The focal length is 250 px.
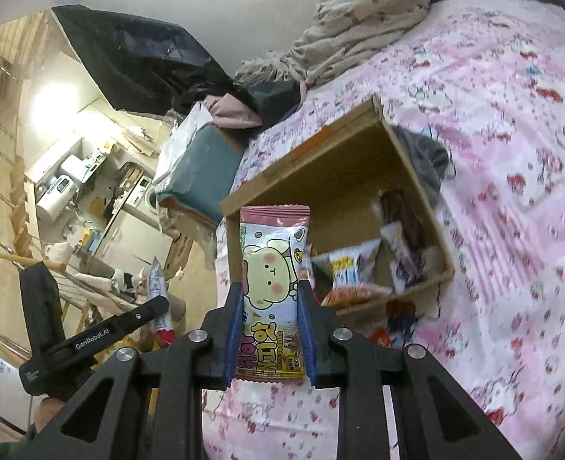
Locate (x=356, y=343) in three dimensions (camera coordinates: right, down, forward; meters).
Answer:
(0.025, 0.037, 0.073)

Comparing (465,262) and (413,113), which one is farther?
(413,113)

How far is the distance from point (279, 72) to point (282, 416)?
4.299 ft

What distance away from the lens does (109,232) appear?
2.20 m

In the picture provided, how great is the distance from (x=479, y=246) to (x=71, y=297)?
2378 millimetres

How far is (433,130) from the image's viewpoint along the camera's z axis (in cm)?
34.6

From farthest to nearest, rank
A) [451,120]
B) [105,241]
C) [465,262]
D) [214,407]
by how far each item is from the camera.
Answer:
1. [105,241]
2. [214,407]
3. [451,120]
4. [465,262]

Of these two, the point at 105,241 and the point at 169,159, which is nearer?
the point at 169,159

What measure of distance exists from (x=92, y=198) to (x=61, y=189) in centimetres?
55.6

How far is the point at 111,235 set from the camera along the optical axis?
220.4cm

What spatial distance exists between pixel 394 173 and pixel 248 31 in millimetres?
1534

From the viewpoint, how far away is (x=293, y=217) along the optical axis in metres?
0.13

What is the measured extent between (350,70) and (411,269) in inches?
31.82

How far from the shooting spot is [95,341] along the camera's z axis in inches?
5.36

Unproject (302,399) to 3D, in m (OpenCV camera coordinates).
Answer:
(0.030, 0.234, 0.282)

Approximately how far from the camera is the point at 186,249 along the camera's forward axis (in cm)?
243.5

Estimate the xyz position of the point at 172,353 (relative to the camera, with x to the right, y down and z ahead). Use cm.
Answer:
(-3.5, 4.1, 6.7)

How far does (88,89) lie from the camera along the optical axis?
2.10 metres

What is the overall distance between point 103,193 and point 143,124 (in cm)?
111.6

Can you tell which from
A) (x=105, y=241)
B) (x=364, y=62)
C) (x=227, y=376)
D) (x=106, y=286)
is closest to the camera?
(x=227, y=376)

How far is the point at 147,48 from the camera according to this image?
846 mm

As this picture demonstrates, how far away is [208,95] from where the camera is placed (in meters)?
0.99

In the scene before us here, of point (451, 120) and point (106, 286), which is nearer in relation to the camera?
point (451, 120)
